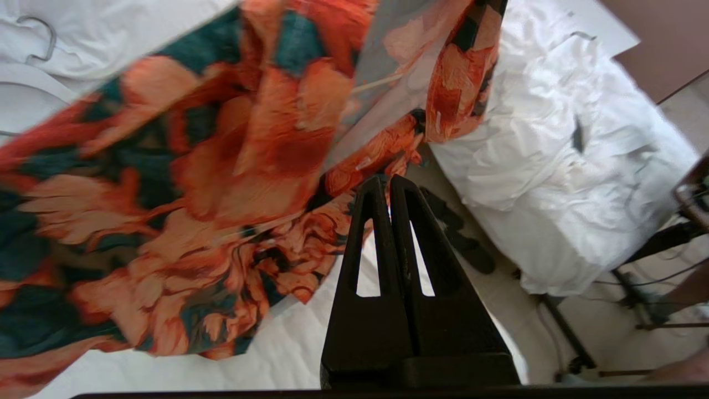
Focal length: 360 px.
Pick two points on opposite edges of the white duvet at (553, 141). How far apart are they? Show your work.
Actual span ≈ 75.8 cm
Edge pixels: (473, 213), (628, 77)
Span in the image = √((628 - 473)² + (213 - 77)²) = 206 px
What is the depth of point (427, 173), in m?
1.712
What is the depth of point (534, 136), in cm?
111.1
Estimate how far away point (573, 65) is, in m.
1.227
